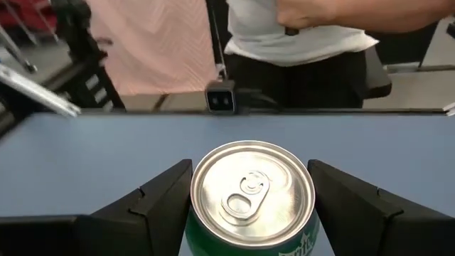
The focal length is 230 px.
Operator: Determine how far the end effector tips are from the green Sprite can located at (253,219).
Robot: 2.7 cm
